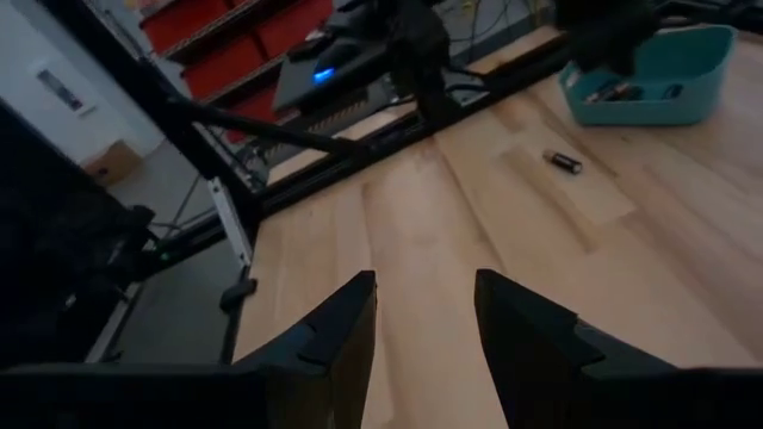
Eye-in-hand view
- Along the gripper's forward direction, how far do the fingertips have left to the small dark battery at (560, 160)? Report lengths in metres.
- The along-axis distance from the fingertips to the small dark battery at (560, 160) works out to 0.335 metres.
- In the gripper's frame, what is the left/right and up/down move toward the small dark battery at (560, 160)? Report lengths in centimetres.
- In the tool frame, pointing the fingers straight at the small dark battery at (560, 160) calls for a shift of 18.7 centimetres right and 3.8 centimetres down.
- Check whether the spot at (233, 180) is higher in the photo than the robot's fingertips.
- Yes.
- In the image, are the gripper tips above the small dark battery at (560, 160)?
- No.
